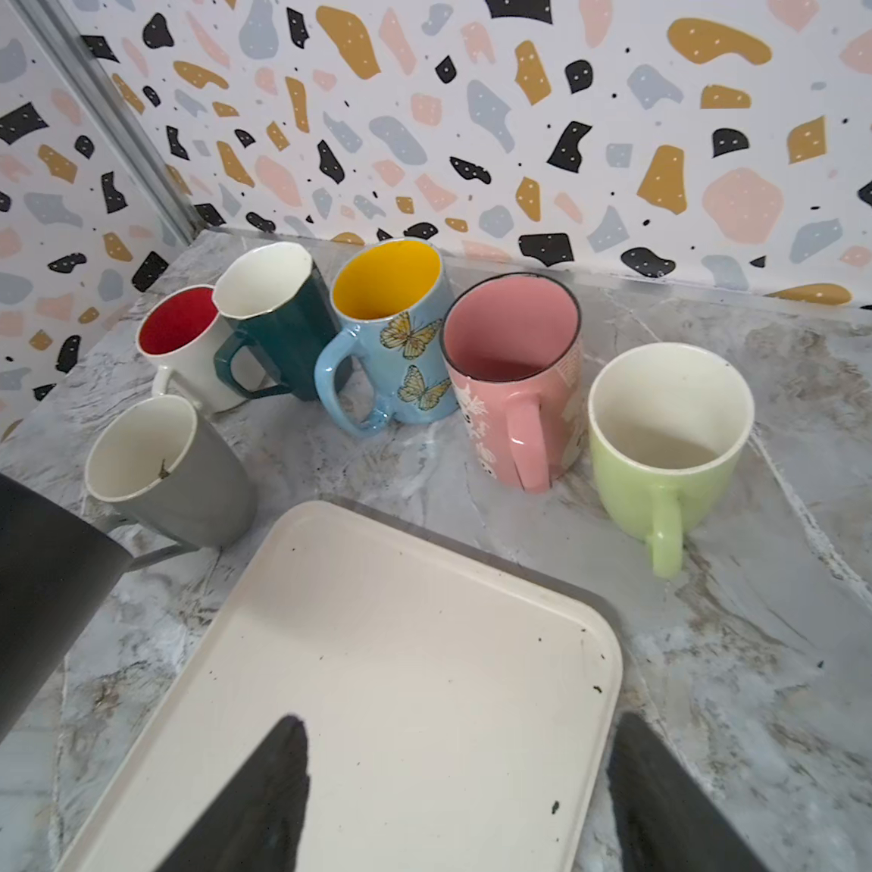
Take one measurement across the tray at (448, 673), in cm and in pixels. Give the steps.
Real span ≈ 27.3 cm
Opposite edges: (164, 698), (572, 857)
Span in the image = √((572 − 164)² + (857 − 698)²) = 438 px
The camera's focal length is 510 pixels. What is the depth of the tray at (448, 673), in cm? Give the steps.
Depth = focal length × real span ÷ span in the image = 510 × 27.3 ÷ 438 = 31.8 cm
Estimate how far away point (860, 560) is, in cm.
30.6
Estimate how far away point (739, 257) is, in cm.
44.1
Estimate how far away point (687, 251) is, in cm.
45.7
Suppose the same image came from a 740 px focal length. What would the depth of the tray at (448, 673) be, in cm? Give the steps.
Depth = focal length × real span ÷ span in the image = 740 × 27.3 ÷ 438 = 46.1 cm
